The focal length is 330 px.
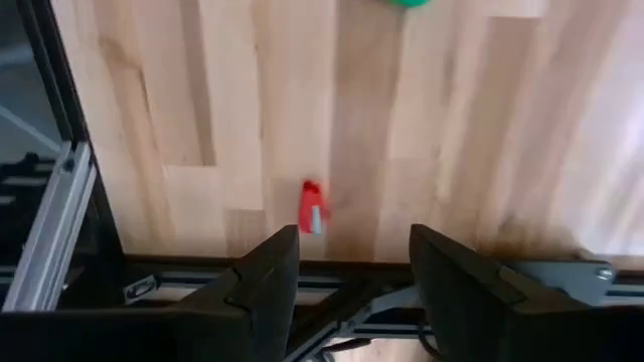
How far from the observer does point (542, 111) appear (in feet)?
0.781

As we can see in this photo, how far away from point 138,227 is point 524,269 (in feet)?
1.087

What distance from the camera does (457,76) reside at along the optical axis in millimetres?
228

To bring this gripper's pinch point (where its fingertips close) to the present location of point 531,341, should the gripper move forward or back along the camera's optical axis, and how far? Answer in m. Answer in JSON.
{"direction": "back", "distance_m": 0.057}

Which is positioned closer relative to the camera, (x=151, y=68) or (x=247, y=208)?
(x=151, y=68)

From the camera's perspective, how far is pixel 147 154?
0.818ft

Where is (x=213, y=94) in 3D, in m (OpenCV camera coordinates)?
(-0.081, -0.062, 0.231)

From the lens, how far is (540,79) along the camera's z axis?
0.229 metres

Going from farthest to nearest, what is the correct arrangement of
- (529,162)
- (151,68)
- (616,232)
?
(616,232), (529,162), (151,68)

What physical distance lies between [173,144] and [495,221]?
10.63 inches

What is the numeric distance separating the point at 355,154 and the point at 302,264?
110mm

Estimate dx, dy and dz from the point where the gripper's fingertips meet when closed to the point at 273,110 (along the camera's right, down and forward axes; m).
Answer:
(-0.050, -0.070, 0.127)

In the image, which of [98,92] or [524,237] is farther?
[524,237]

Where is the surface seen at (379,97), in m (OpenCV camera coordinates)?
(0.037, -0.060, 0.233)

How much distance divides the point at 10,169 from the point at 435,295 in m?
0.332

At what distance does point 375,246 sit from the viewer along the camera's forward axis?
0.942 feet

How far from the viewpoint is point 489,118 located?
0.788ft

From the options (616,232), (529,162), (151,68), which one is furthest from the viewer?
(616,232)

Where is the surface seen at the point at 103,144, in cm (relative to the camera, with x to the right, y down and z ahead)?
(-17.1, -2.8, 24.5)

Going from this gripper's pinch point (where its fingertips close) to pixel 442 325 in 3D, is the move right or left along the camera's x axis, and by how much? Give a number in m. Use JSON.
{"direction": "right", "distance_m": 0.019}

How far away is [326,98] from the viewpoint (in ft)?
0.764

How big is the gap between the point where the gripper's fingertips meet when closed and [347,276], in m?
0.183

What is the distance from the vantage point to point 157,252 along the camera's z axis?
288 millimetres

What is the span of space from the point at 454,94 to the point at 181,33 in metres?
0.191

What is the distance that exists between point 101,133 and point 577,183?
376mm

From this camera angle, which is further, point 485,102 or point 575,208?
point 575,208

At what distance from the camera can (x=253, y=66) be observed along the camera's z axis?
0.223 meters
